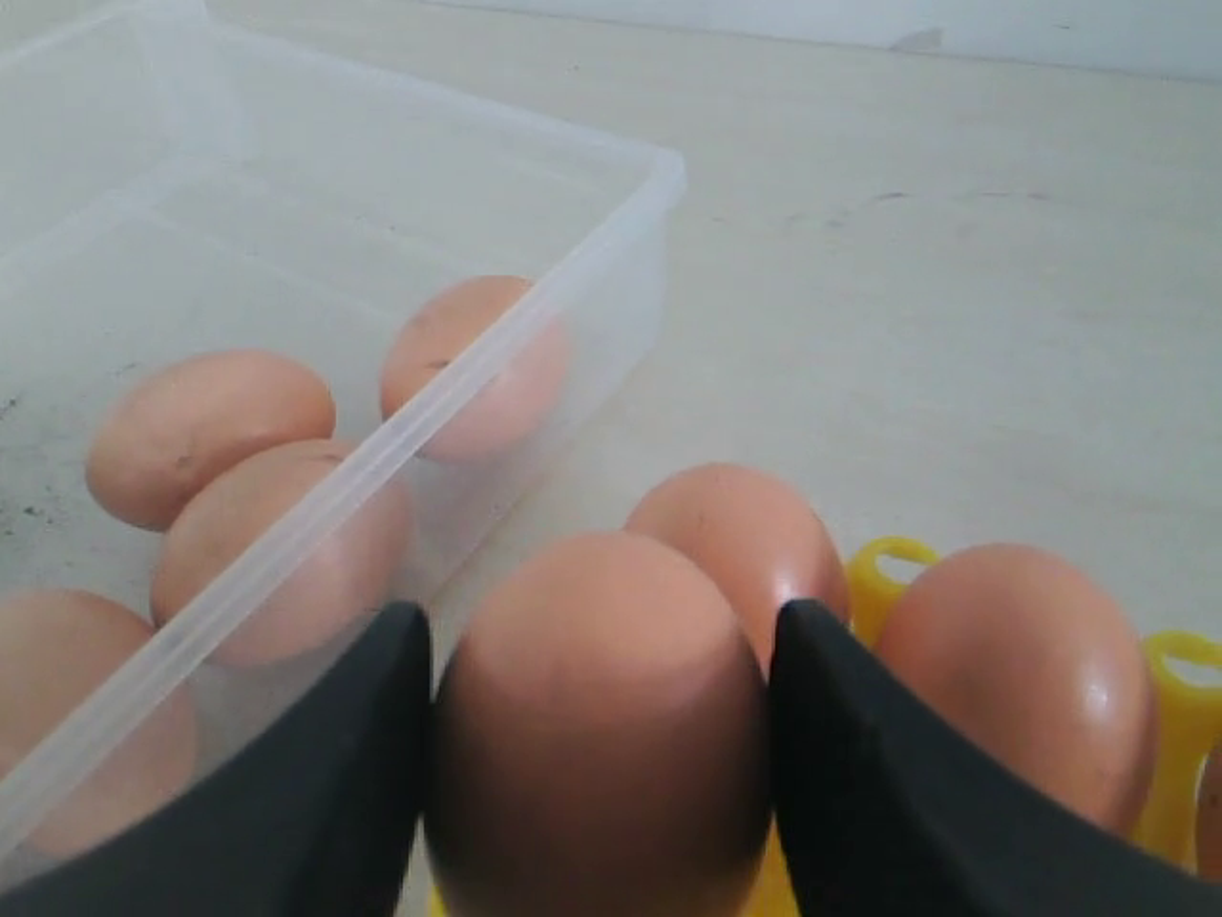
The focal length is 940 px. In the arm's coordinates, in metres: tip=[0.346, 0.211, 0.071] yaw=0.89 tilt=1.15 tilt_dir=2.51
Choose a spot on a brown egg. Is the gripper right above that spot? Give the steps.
Brown egg: at (594, 765)
Where the gripper would land: (603, 668)
Gap right in the image: about 0.001 m
Gap up in the image: about -0.021 m
Image right, in the arm's axes = (cos(yaw), sin(yaw)) = (cos(0.89), sin(0.89)) = (0.629, 0.777)
Image up, in the arm's axes = (-sin(yaw), cos(yaw)) = (-0.777, 0.629)
Move = gap right * image right + gap up * image up = 0.001 * (0.629, 0.777) + (-0.021) * (-0.777, 0.629) = (0.017, -0.012) m
New position = tip + move = (0.346, 0.211) + (0.017, -0.012) = (0.363, 0.199) m
Length of the move = sqrt(0.017^2 + (-0.012)^2) = 0.021 m
Lined up (within 0.02 m)? 0.021 >= 0.02, so no
